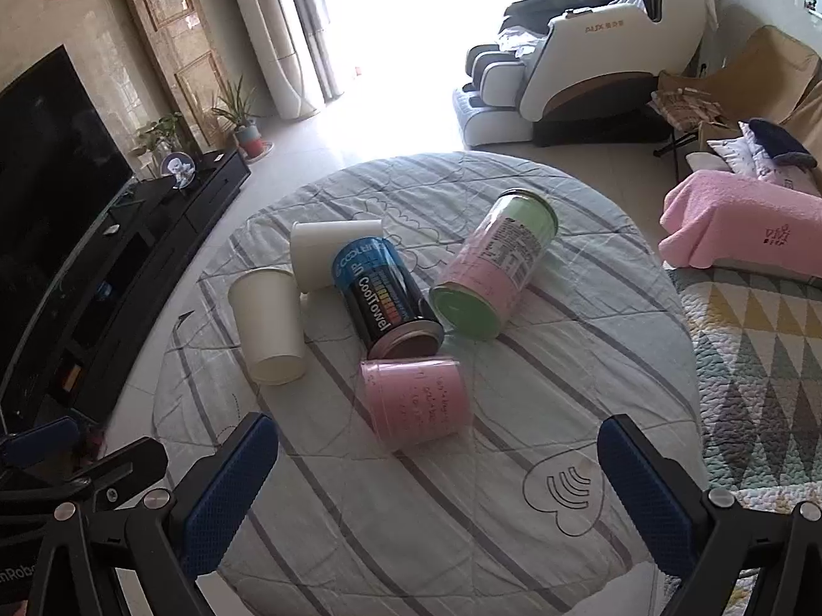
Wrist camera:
To place a cup beside the white paper cup at (x=263, y=299) on the side away from the pink cup at (x=415, y=400), should it go right or left of the white paper cup at (x=263, y=299) in the image?
=> left
If this photo were cropped to just its left half, would most of the white paper cup at (x=263, y=299) survive the crop?
=> yes
